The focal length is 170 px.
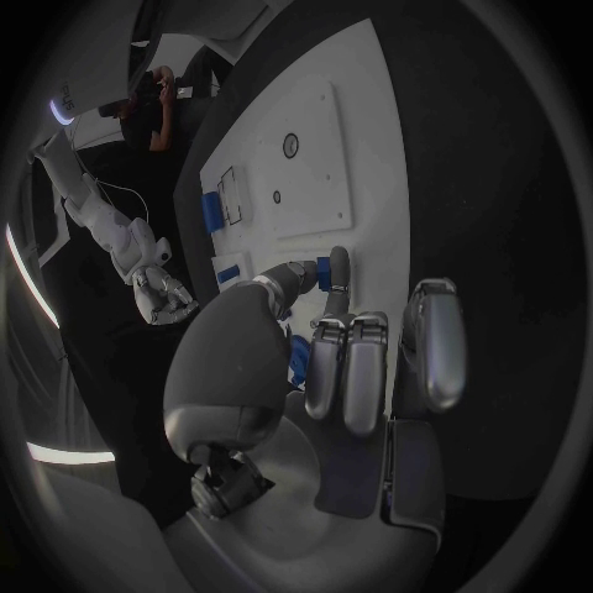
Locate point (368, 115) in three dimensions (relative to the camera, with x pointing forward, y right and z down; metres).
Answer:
(0.101, 0.057, -0.120)

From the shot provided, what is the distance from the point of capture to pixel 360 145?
0.116 meters

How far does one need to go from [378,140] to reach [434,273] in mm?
100

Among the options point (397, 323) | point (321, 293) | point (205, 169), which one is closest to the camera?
point (397, 323)

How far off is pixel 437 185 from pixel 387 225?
5.1 centimetres

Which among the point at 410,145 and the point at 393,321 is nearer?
the point at 410,145

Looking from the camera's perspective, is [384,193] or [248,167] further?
[248,167]

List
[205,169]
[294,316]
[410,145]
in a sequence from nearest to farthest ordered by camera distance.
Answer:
[410,145] < [294,316] < [205,169]

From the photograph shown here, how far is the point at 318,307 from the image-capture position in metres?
0.213

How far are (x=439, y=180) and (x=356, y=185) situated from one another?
0.071 metres

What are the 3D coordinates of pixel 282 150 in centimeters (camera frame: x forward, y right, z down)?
(15.9, -1.9, -13.0)

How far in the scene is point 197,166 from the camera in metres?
0.333

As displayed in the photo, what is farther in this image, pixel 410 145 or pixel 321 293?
pixel 321 293

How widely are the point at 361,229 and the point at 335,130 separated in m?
0.076

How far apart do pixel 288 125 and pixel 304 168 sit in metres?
0.047

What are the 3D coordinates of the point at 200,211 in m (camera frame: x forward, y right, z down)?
(0.385, -0.262, -0.183)

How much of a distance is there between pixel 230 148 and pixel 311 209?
7.39 inches

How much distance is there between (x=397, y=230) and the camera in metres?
0.123

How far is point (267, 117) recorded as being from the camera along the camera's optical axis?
0.158 m

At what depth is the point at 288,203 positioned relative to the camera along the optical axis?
0.583 feet

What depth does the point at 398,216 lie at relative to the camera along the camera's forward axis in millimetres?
118

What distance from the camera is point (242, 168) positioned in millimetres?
215

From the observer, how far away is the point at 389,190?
0.115m
